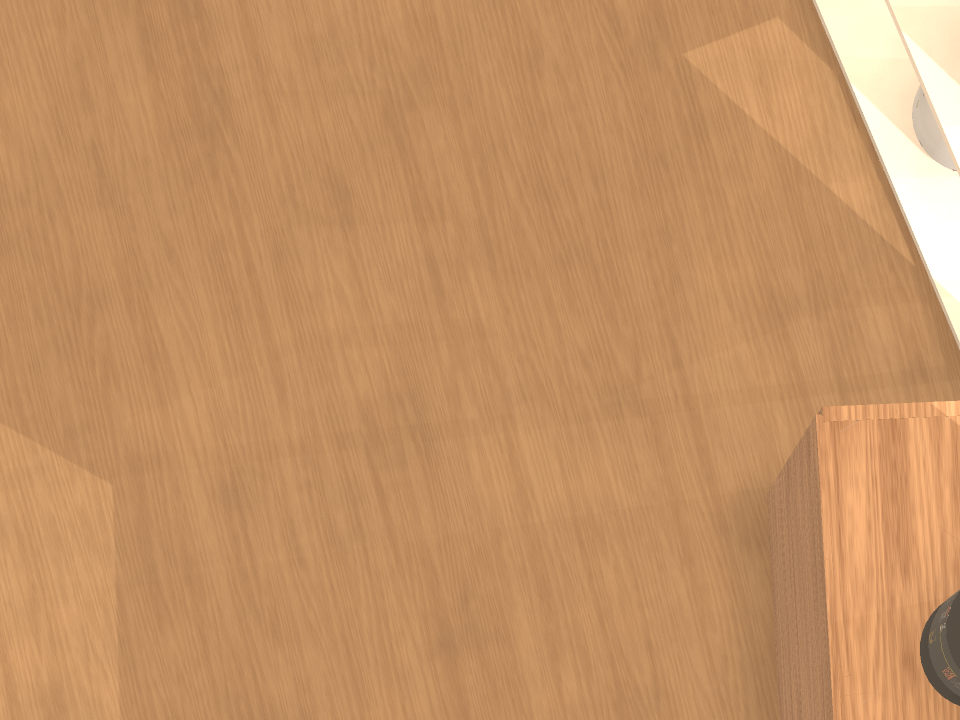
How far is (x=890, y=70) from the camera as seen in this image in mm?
2418

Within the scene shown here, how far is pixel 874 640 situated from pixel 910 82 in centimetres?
49.3

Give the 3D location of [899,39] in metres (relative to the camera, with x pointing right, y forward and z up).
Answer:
(0.252, 2.421, 0.193)

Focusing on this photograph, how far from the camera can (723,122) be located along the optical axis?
7.953 ft

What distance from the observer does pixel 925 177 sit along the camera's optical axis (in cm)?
240.8

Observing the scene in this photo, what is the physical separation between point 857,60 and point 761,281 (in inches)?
5.73

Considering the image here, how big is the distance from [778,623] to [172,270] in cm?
41.8

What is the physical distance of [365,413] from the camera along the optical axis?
2397 millimetres

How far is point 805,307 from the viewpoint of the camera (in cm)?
240.7

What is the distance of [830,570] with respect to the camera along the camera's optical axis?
2042 millimetres

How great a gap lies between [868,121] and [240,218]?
0.381m

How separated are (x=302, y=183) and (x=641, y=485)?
0.273 m

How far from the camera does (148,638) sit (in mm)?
2376

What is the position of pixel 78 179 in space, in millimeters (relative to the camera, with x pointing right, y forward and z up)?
(-241, 2418, 108)

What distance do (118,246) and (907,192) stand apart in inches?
18.63

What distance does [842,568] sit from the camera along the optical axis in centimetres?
204.2

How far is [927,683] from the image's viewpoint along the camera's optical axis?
6.671 feet

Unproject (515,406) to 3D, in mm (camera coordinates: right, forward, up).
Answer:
(21, 2398, -28)
